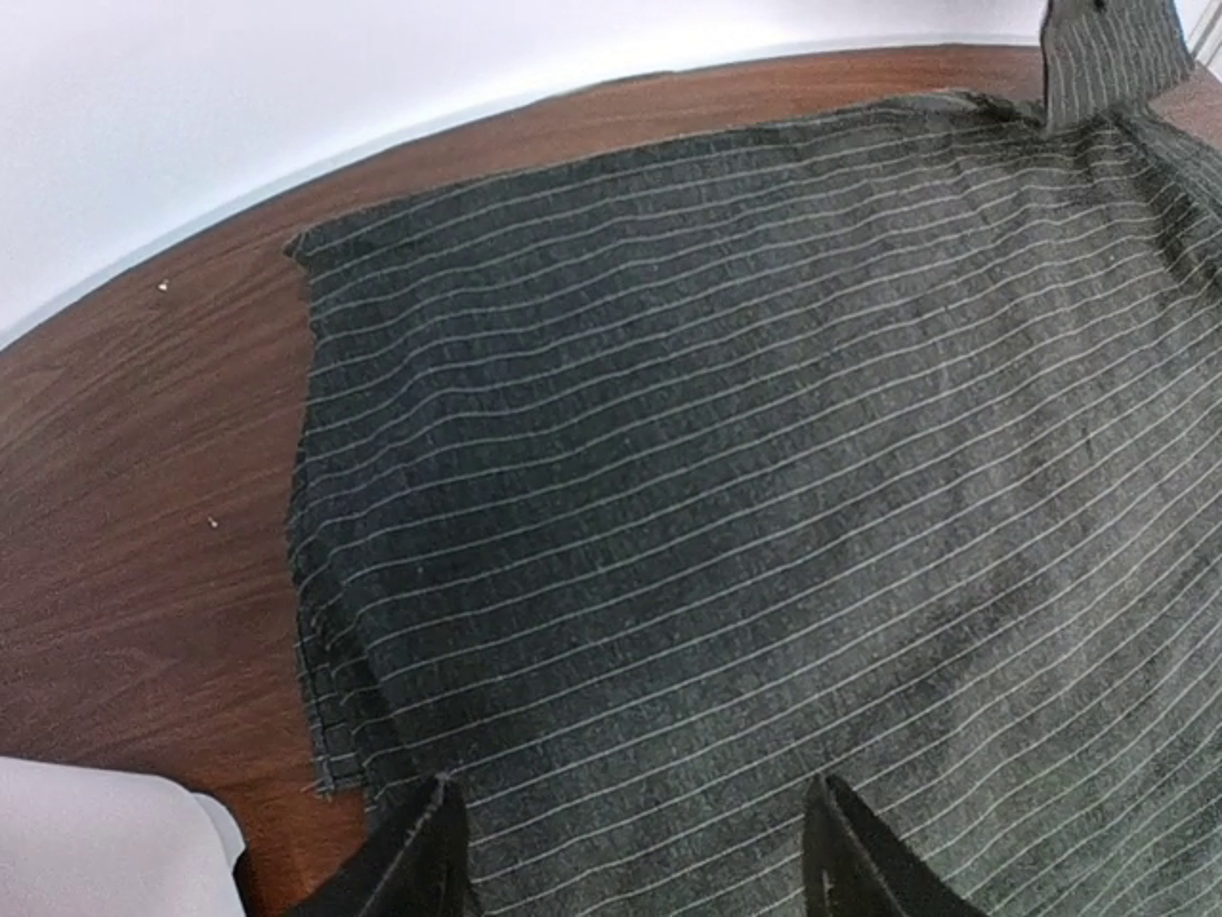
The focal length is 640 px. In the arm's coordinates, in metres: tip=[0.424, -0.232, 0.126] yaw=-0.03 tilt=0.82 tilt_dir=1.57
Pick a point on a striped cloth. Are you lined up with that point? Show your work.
Striped cloth: at (749, 459)
Where the gripper would land if it went straight down: (642, 769)
Gap right in the image ≈ 0.041 m
Gap up in the image ≈ 0.109 m
Image right, in the arm's axes = (cos(yaw), sin(yaw)) = (cos(-0.03), sin(-0.03)) = (1.000, -0.030)
Image up, in the arm's axes = (-sin(yaw), cos(yaw)) = (0.030, 1.000)
Move = gap right × image right + gap up × image up = 0.041 × (1.000, -0.030) + 0.109 × (0.030, 1.000) = (0.044, 0.108) m
Target = tip + move = (0.424, -0.232) + (0.044, 0.108) = (0.468, -0.124) m
Length of the move = √(0.044² + 0.108²) = 0.117 m
Lined up (within 0.02 m)? 0.117 ≥ 0.02, so no
